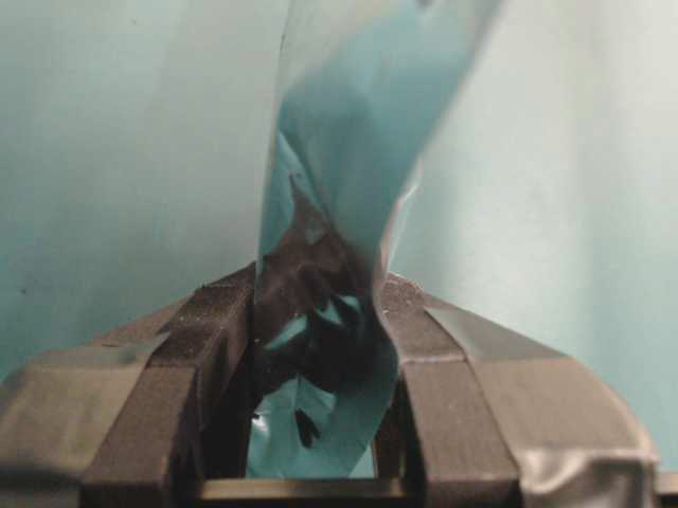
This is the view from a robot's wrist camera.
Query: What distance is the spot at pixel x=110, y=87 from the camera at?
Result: 17 cm.
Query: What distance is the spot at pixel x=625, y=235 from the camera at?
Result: 19 cm.
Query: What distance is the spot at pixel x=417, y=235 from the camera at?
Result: 18 cm.
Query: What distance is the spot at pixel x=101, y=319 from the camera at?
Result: 15 cm.
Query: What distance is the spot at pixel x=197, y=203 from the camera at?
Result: 16 cm.
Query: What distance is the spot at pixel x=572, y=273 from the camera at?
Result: 18 cm.
